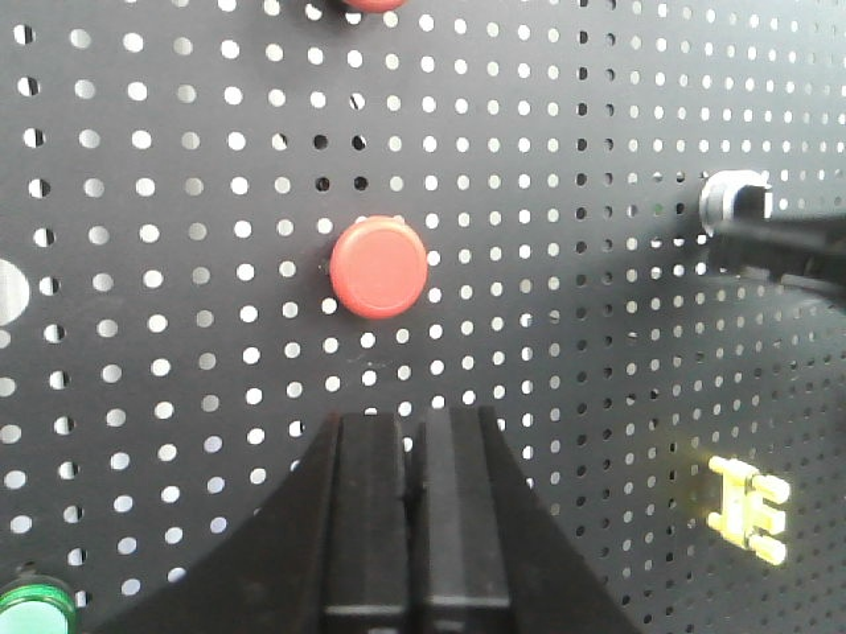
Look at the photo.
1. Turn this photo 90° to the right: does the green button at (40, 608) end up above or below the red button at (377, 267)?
above
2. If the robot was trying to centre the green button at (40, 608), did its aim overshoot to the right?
yes
